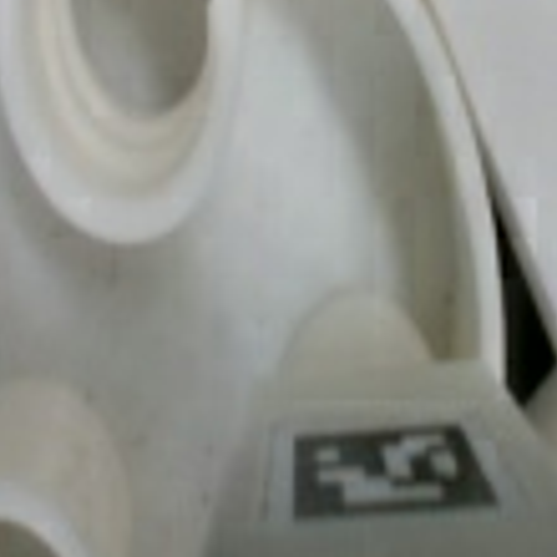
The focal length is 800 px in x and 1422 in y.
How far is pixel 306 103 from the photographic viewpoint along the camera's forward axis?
0.135m

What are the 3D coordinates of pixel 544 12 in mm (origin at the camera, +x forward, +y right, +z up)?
(113, 39, 22)

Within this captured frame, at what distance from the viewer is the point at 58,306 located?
0.466ft

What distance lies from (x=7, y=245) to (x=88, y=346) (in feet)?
0.054

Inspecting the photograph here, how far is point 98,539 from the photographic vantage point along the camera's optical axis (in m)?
0.133

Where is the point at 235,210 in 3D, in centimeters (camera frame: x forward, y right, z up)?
(13.9, -0.7, 0.7)

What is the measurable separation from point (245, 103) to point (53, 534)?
5.0 cm

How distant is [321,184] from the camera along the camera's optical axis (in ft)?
0.454

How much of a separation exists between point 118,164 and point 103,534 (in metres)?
0.035

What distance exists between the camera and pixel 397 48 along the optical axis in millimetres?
129

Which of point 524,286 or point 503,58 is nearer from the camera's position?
point 503,58

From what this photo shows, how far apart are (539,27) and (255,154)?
0.049m

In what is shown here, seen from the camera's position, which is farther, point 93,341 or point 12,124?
point 93,341

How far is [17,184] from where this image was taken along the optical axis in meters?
0.137

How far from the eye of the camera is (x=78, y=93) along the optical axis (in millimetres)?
132

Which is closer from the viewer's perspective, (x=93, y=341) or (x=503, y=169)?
(x=503, y=169)

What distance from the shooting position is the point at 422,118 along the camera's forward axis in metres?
0.130

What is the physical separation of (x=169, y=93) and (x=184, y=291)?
2.0 cm

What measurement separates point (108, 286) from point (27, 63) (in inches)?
1.08

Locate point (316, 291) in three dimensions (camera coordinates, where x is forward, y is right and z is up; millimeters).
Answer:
(142, 7, -1)

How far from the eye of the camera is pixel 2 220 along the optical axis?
13.8cm
